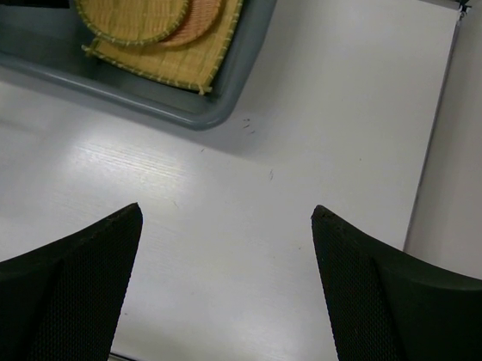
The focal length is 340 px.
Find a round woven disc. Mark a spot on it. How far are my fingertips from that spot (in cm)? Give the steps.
Where the fingertips would meet: at (225, 211), depth ≈ 14.9 cm
Round woven disc: at (132, 4), depth ≈ 54.1 cm
Forward = object depth - fingertip depth = 54.1 - 14.9 = 39.2 cm
Right of the fingertips ≈ -16.5 cm
Down from the fingertips ≈ -28.3 cm
Distance = √(forward² + right² + down²) = √(39.2² + (-16.5)² + (-28.3)²) = 51.1 cm
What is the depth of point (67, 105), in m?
0.558
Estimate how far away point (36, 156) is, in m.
0.548
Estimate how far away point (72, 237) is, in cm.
10.2
